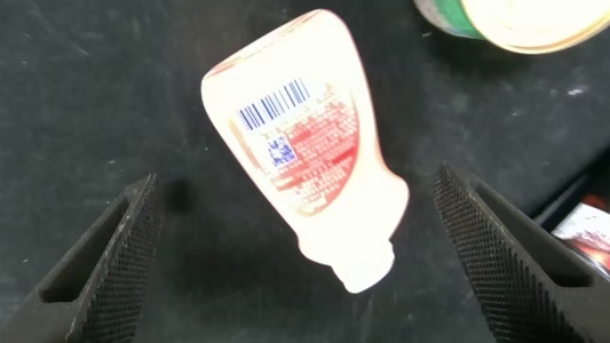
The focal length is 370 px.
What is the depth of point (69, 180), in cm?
14.3
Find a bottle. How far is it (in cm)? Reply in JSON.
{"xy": [287, 100], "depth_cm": 11.2}
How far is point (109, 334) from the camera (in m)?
0.08
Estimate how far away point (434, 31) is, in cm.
14.1
